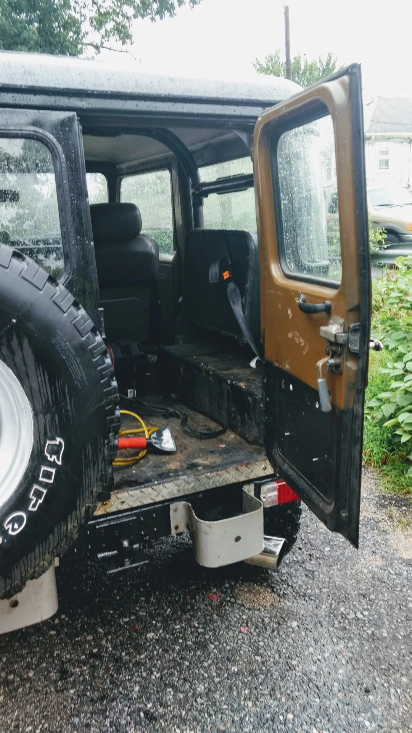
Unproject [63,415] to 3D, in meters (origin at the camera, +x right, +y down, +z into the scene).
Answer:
(-0.44, 0.15, 1.83)

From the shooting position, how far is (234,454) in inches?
107

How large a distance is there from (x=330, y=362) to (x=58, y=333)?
890 mm

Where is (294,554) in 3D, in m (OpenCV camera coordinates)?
(0.48, 1.02, 3.22)

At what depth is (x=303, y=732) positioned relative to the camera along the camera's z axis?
210 cm

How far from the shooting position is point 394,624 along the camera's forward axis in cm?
266

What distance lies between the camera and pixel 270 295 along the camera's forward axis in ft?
8.10

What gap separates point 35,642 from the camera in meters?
2.61

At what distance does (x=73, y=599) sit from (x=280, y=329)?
1662 mm

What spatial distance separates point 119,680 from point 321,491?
112 cm

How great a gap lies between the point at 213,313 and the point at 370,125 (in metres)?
31.4

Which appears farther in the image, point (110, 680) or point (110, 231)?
point (110, 231)

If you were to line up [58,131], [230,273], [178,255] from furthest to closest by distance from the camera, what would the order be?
[178,255], [230,273], [58,131]

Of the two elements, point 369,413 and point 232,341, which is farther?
point 369,413

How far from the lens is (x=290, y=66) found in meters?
21.0

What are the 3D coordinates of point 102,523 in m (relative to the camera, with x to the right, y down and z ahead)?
(-0.40, 0.60, 2.27)

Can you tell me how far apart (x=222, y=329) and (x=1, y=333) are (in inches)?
73.3

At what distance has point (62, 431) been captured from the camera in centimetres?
184

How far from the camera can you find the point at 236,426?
116 inches

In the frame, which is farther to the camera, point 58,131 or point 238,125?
point 238,125

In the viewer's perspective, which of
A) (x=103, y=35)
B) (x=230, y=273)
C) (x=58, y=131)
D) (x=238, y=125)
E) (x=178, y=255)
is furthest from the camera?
(x=103, y=35)

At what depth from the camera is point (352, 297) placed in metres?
1.88

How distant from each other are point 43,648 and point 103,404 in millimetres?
1336
